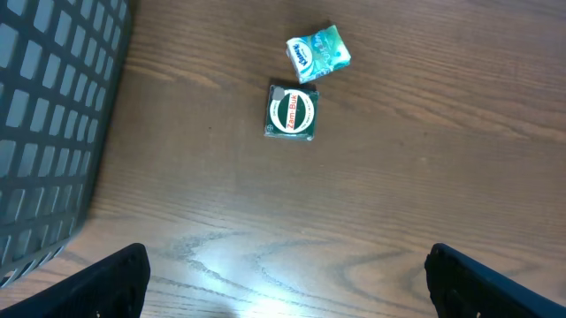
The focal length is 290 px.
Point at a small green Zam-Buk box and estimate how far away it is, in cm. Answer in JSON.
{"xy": [292, 105], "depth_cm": 36.3}
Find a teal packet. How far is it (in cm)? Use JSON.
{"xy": [317, 52], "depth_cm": 35.9}
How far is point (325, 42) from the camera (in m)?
0.362
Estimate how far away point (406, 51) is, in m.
0.409
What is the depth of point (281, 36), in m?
0.393
